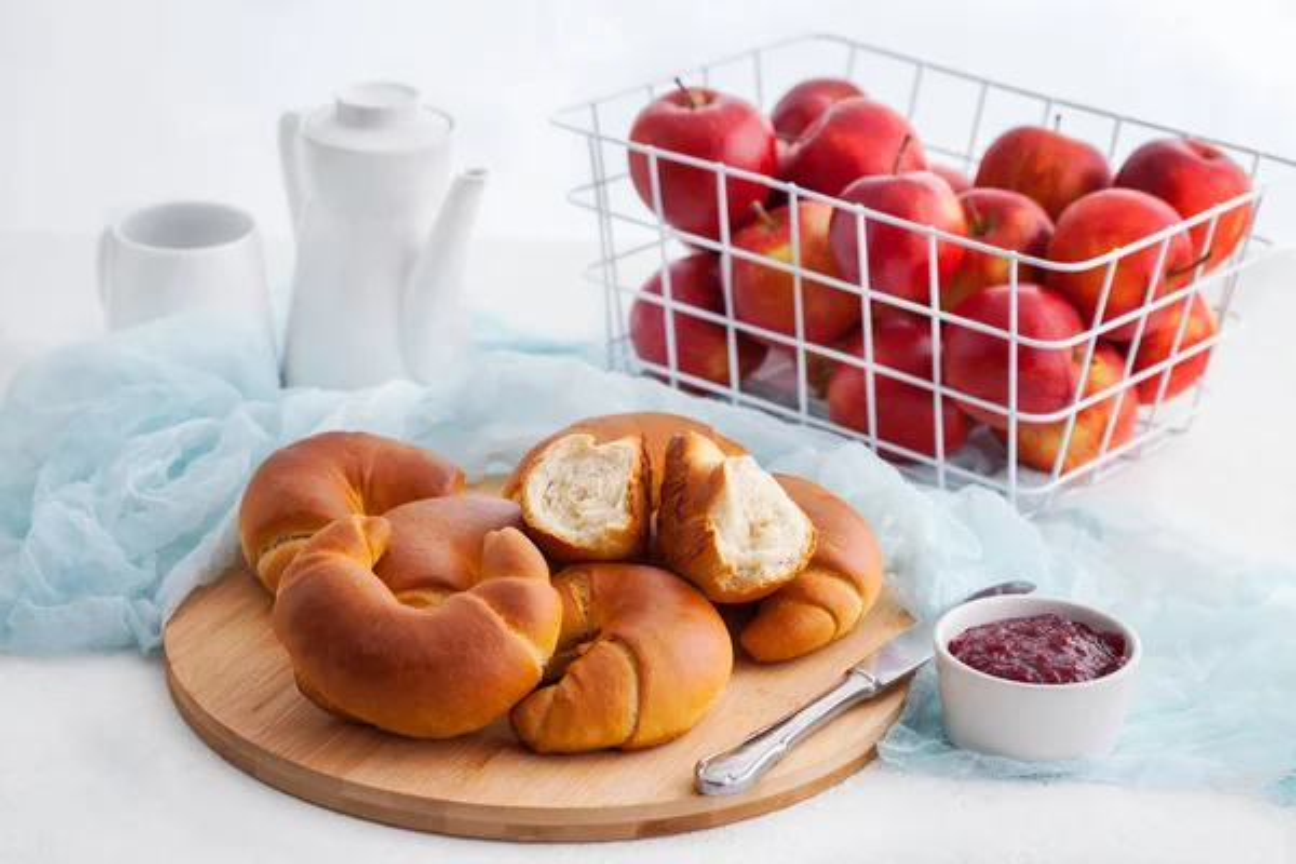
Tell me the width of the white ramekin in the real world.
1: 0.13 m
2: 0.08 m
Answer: 2
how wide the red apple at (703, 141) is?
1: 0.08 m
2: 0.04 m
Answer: 1
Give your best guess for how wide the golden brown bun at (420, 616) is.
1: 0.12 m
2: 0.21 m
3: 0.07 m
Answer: 1
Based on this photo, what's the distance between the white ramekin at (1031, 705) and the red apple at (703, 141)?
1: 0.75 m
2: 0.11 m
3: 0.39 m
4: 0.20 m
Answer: 3
